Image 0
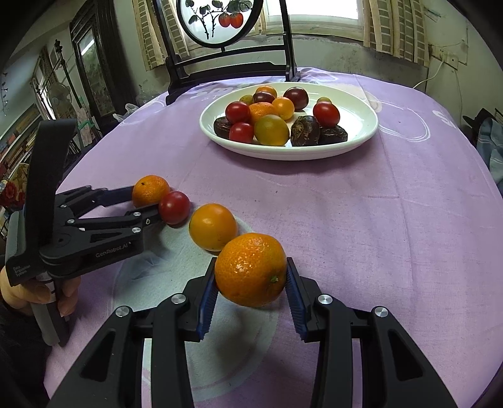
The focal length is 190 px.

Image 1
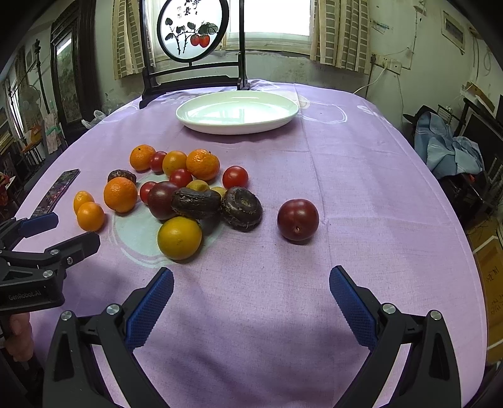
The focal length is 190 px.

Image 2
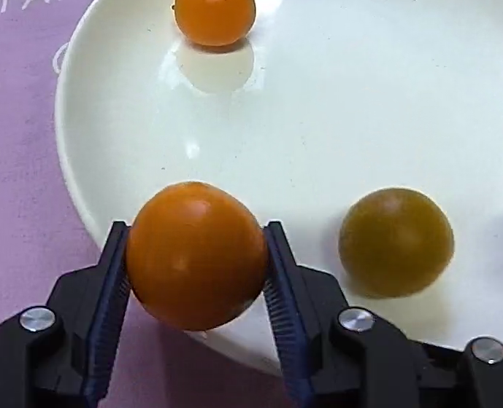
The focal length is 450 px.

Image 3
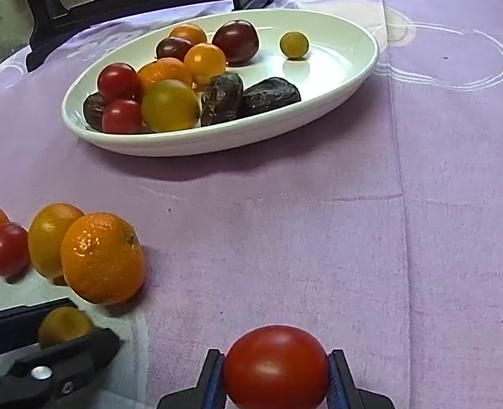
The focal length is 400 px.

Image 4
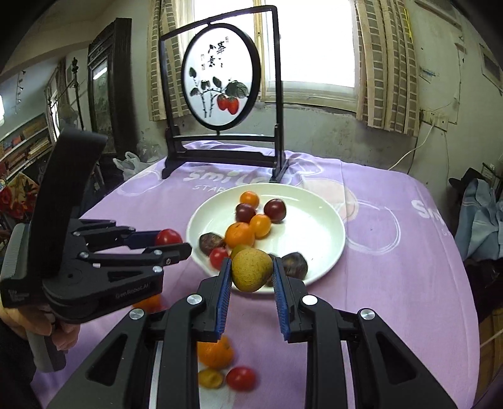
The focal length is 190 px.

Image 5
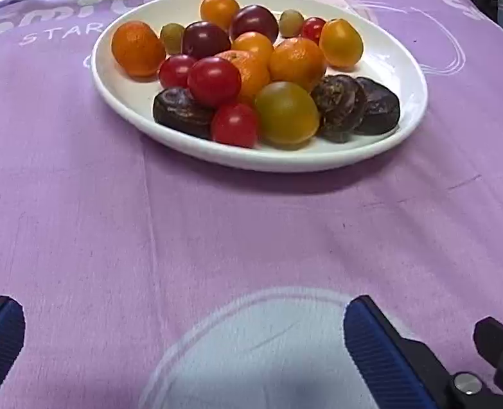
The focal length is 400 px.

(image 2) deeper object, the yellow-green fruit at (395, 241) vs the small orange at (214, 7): the small orange
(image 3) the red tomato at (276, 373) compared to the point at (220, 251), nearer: the red tomato at (276, 373)
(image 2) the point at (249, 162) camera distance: 187 mm
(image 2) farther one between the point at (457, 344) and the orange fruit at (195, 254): the point at (457, 344)
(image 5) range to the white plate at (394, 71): 303 mm
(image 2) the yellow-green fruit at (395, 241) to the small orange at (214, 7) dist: 129 mm
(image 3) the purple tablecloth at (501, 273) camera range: 154 mm
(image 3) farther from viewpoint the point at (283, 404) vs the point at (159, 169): the point at (159, 169)
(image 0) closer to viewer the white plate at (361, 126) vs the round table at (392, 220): the round table
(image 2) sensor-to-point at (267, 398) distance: 152 mm
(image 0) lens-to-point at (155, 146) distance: 286 mm
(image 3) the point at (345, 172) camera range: 223 mm
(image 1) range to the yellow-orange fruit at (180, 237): 148 mm
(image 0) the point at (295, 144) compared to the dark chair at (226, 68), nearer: the point at (295, 144)
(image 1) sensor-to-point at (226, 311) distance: 136 mm
